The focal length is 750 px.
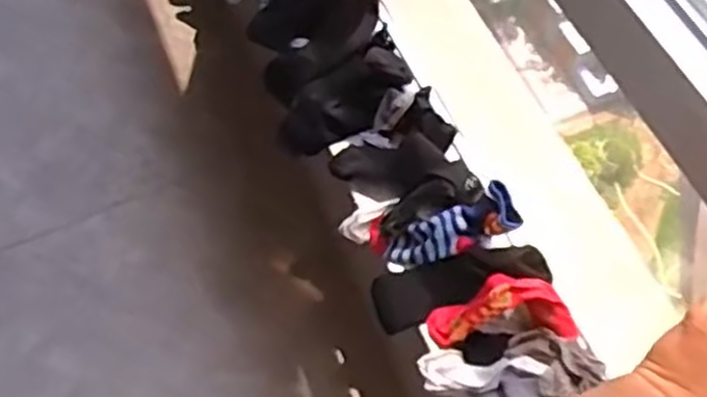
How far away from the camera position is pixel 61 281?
1.576m

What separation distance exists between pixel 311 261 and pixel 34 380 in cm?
60.6

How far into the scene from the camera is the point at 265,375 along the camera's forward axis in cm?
145.6

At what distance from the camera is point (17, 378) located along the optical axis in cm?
150.0

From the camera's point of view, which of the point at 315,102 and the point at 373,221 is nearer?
the point at 373,221

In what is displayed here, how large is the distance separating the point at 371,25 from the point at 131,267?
791 mm

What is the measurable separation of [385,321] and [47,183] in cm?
96.0

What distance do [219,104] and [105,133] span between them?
0.876ft

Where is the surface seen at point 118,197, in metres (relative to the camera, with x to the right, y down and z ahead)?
(-0.522, -0.001, 1.662)

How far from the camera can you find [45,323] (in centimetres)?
154.7

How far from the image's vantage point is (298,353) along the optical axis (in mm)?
1460

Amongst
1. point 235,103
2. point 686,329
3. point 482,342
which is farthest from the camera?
point 235,103

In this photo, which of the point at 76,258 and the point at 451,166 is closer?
the point at 451,166

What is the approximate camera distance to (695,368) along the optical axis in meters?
0.397

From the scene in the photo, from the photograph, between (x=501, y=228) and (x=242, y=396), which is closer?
(x=501, y=228)

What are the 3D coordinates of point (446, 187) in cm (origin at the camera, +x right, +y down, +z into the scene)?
(12.1, -1.4, 98.1)

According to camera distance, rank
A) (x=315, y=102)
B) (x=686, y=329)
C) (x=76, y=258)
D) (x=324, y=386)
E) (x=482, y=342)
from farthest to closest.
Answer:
(x=76, y=258), (x=324, y=386), (x=315, y=102), (x=482, y=342), (x=686, y=329)

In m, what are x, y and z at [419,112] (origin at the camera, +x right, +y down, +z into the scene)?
(0.095, -0.123, 1.080)

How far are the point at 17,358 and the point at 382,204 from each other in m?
0.890

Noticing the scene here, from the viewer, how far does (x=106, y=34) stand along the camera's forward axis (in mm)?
1842

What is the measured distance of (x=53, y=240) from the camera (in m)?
1.610

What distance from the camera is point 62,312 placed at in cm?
155.2

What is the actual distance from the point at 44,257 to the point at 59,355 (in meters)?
0.213
